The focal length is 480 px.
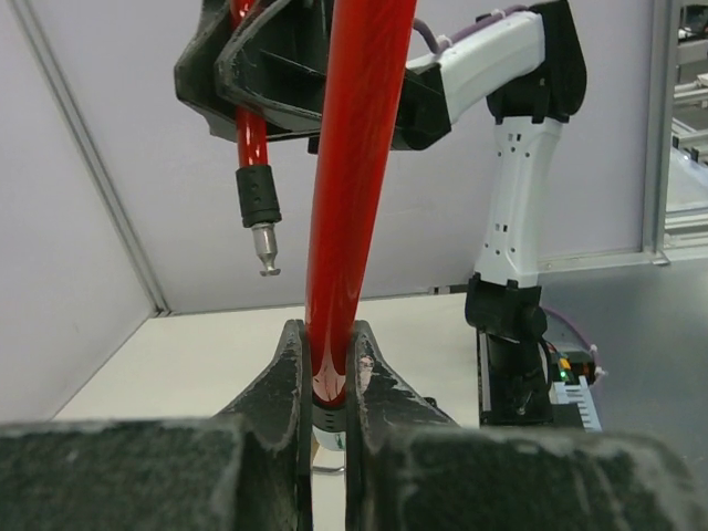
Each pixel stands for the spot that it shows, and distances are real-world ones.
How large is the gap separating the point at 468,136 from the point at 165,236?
0.659m

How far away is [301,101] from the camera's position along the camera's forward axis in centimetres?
21.9

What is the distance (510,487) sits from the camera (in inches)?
1.26

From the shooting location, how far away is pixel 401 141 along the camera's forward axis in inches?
14.61

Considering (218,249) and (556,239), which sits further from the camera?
(218,249)

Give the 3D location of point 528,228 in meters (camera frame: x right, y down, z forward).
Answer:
(0.199, -0.043, 0.556)

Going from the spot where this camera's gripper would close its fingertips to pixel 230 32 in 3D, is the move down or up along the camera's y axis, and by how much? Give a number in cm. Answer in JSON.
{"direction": "up", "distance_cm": 11.9}

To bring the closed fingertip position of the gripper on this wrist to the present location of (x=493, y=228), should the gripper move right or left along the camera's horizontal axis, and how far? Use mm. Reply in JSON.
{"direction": "right", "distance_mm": 171}

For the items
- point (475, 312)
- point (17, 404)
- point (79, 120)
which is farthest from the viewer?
point (79, 120)

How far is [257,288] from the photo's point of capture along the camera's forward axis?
3.448 ft

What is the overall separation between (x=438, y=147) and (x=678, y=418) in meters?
0.519

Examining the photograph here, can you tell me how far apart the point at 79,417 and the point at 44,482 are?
90.1 cm

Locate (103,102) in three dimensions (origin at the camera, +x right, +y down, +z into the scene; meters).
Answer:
(-0.484, -0.314, 0.900)

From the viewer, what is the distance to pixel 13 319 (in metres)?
0.775

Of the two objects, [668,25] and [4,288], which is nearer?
[668,25]

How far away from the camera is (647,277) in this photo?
78.3 centimetres

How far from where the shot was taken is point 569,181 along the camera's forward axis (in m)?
0.816

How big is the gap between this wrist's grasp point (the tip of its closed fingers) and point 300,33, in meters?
0.150

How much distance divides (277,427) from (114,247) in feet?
3.505

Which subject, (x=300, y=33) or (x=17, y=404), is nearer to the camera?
(x=300, y=33)

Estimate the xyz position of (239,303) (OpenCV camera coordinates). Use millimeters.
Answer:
(-262, 87, 1080)

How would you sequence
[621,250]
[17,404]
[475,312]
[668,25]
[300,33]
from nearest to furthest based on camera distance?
1. [300,33]
2. [475,312]
3. [668,25]
4. [17,404]
5. [621,250]

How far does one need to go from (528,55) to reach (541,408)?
0.400 m

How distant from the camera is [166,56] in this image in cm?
83.5

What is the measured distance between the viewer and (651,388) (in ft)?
1.912

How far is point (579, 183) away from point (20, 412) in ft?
3.315

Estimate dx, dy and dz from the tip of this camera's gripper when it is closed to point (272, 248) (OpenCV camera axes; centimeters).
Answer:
(-2.9, -2.7, 6.0)
